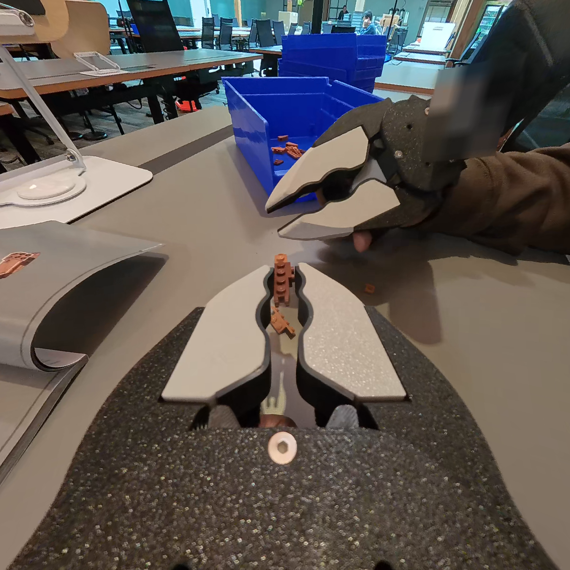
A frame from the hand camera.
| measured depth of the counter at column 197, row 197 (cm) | 34.0 |
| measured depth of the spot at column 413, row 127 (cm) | 17.7 |
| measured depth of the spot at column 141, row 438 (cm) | 5.5 |
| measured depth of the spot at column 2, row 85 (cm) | 107.1 |
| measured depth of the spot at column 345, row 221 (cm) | 17.5 |
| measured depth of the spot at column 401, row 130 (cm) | 17.7 |
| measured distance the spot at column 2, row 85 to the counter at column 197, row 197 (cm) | 155.7 |
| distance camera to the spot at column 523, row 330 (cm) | 21.1 |
